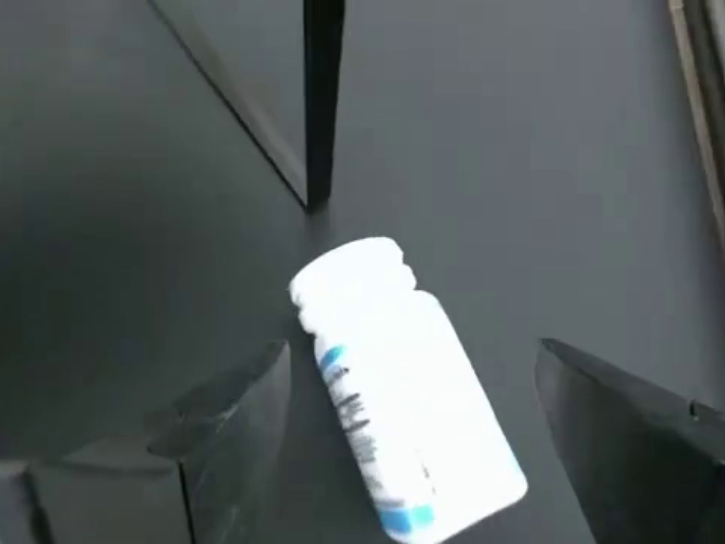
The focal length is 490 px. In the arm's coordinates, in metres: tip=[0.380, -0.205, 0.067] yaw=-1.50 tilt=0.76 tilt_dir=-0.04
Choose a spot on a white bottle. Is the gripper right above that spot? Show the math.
White bottle: at (397, 396)
Spot straight below the gripper: (397, 371)
Offset right in the image ≈ 0.001 m
Offset up in the image ≈ -0.007 m
Image right, in the arm's axes = (cos(yaw), sin(yaw)) = (cos(-1.50), sin(-1.50)) = (0.071, -0.997)
Image up, in the arm's axes = (-sin(yaw), cos(yaw)) = (0.997, 0.071)
Move = offset right * image right + offset up * image up = 0.001 * (0.071, -0.997) + (-0.007) * (0.997, 0.071) = (-0.007, -0.001) m
Target = tip + move = (0.380, -0.205) + (-0.007, -0.001) = (0.373, -0.206) m
Distance to move = sqrt((-0.007)^2 + (-0.001)^2) = 0.007 m
Lined up (within 0.02 m)? 0.007 < 0.02, so yes
